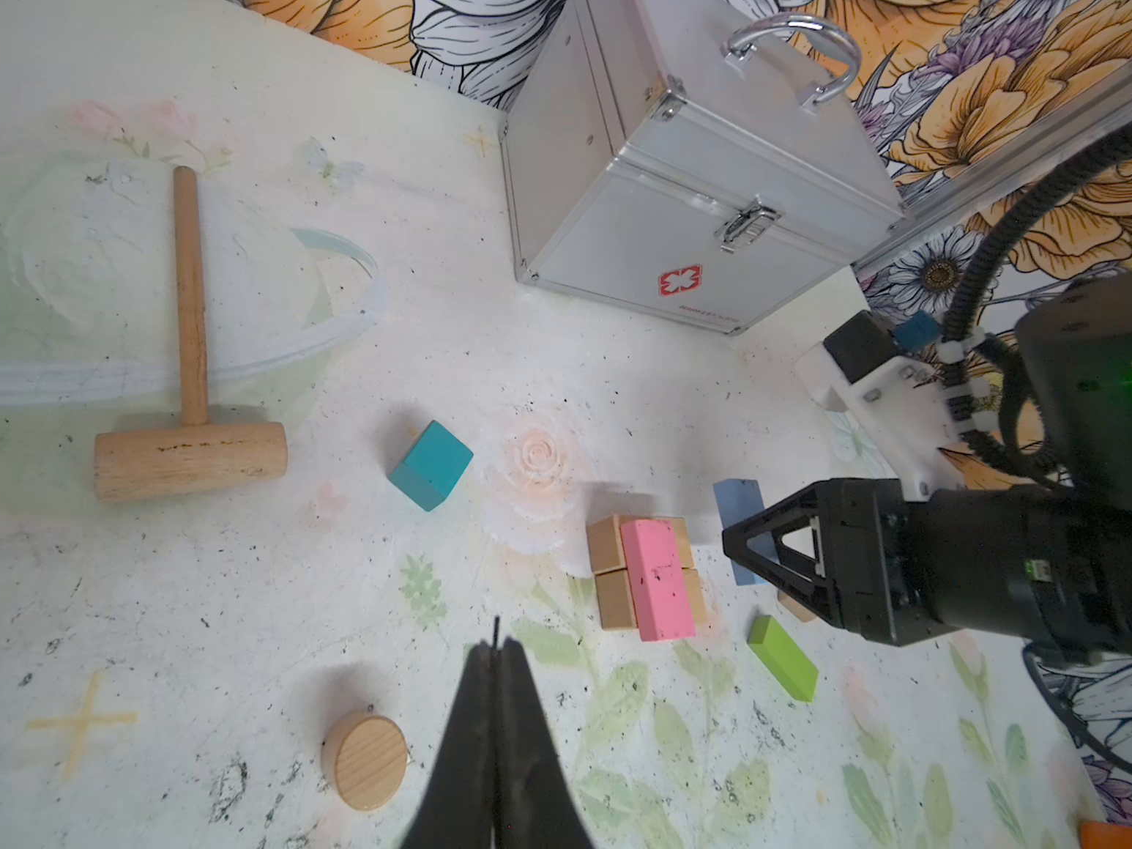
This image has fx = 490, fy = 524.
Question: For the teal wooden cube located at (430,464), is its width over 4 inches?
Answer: no

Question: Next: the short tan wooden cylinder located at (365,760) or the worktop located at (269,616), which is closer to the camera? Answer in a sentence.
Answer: Comparing how far the short tan wooden cylinder located at (365,760) and the worktop located at (269,616) are from the camera, the nearer is the short tan wooden cylinder.

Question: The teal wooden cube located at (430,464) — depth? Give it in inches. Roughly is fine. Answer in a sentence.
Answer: The range from the camera to the teal wooden cube located at (430,464) is 10 inches.

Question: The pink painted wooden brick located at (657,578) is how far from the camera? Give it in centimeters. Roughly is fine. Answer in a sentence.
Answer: The estimated depth of the pink painted wooden brick located at (657,578) from the camera is 28 centimeters.

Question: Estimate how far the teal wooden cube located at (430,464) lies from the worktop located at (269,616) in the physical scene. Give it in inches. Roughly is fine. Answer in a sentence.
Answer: The Euclidean distance from the worktop located at (269,616) to the teal wooden cube located at (430,464) measures 4 inches.

